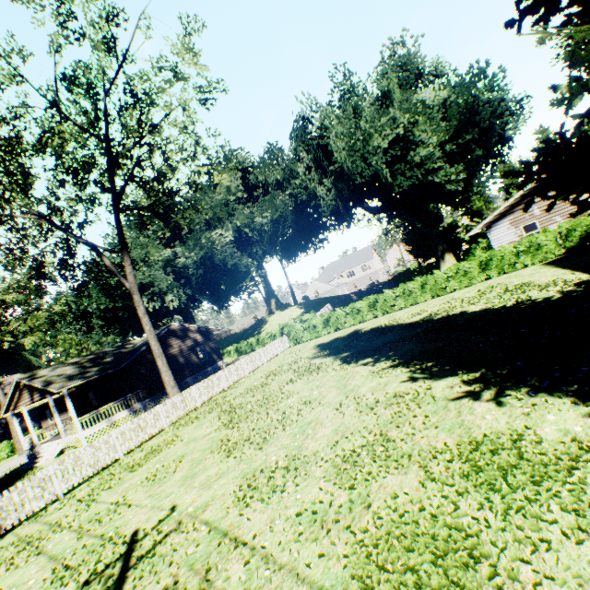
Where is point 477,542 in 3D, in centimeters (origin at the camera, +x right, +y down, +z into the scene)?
(219, 298, 355)

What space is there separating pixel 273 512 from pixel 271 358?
2166cm

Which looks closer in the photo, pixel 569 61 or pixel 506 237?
pixel 569 61

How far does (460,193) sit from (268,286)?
34.2 m

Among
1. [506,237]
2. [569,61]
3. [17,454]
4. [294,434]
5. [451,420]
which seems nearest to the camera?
[569,61]

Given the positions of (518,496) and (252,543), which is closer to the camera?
(518,496)

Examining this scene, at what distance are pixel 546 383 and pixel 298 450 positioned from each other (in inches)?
228

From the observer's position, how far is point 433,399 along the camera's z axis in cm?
736

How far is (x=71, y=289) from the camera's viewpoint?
21.1 m

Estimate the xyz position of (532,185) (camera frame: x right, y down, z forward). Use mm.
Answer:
(17439, -8025, 21672)

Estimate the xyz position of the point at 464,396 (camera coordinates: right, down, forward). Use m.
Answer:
(4.00, 2.41, 6.98)

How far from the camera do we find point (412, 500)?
4578 millimetres

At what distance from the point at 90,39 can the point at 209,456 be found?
20958mm

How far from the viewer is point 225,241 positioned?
37531mm

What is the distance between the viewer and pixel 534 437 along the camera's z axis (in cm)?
486

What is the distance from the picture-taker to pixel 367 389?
32.6 feet

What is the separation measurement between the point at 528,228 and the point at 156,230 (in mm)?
44453

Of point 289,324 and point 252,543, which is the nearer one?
point 252,543

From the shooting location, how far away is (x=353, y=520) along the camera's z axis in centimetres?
468

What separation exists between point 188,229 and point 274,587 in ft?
132

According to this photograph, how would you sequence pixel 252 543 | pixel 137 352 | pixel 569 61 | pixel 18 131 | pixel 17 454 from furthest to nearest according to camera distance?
1. pixel 17 454
2. pixel 137 352
3. pixel 18 131
4. pixel 252 543
5. pixel 569 61

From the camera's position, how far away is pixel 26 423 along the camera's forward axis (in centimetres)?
4353

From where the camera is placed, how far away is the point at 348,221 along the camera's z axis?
3144 cm
